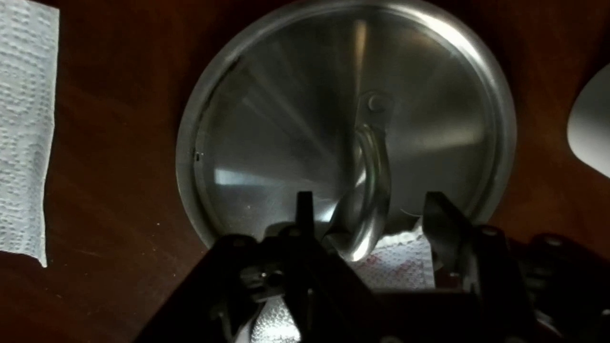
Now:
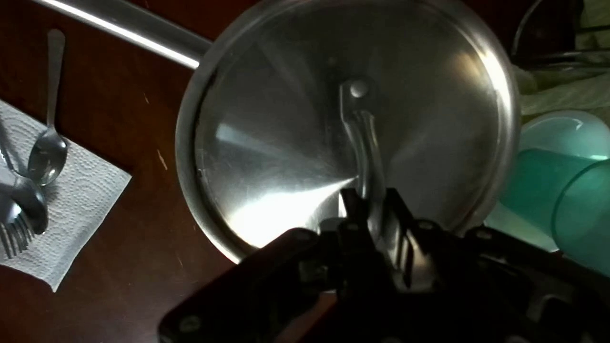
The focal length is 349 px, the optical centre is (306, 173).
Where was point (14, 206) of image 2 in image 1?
out of view
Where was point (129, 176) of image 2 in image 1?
[55, 11]
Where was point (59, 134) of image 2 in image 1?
out of view
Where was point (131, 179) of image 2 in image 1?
[64, 21]
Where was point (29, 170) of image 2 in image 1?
out of view
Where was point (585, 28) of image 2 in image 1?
out of view
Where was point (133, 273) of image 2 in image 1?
[155, 205]
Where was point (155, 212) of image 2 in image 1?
[141, 80]
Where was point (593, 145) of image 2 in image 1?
out of view
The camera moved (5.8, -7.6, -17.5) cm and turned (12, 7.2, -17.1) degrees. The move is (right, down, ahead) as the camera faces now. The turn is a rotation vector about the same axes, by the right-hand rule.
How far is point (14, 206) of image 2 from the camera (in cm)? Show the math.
Same point in image 1: out of view, so can't triangulate
Depth ≈ 32.6 cm
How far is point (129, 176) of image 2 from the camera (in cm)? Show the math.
Same point in image 1: (55, 11)
Lens distortion: small
With the camera's turn undone = (55, 11) rotated by (-12, -7.2, 17.1) degrees = (61, 11)
Parallax in y = 11 - 176 = -165 px
Pixels from centre = 11 - 173 = -162 px
Depth = (focal length * move down - pixels from centre * move ahead) / parallax = (349 * (-7.6) - (-162) * (-17.5)) / (-165) = (-2652.4 - 2835) / (-165) = -5487.4 / (-165) = 33.3 cm
